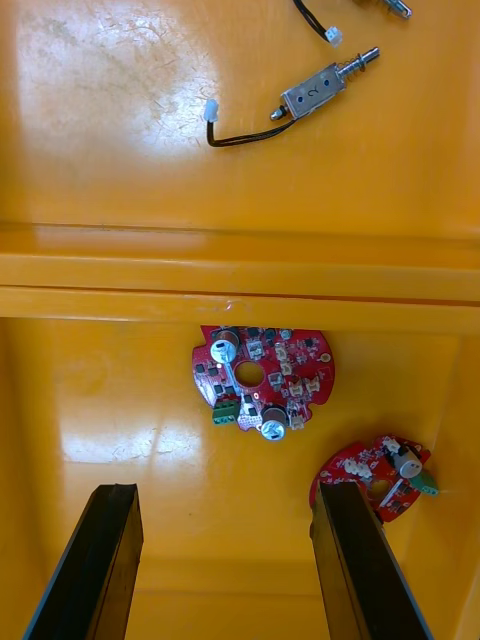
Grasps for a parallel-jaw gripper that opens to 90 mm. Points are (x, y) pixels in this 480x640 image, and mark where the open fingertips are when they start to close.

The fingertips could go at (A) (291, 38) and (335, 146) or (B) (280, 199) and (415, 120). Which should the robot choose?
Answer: A

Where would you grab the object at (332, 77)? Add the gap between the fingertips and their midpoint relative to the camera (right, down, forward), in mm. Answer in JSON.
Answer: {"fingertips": [[305, 56], [336, 122]], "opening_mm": 37, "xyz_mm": [48, -117, 207]}

